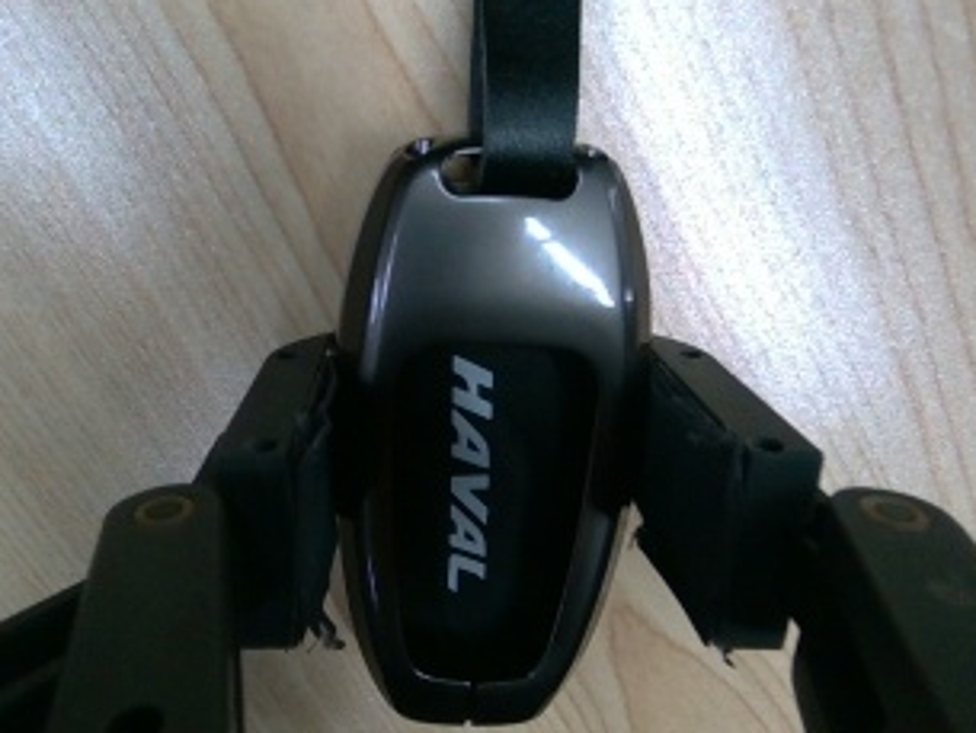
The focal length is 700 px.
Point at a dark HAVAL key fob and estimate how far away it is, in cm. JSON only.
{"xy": [494, 305], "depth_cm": 7.5}
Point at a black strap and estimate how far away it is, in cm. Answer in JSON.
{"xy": [542, 100], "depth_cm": 7.3}
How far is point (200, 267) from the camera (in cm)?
10.3
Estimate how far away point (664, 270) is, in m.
0.10
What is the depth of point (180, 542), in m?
0.06
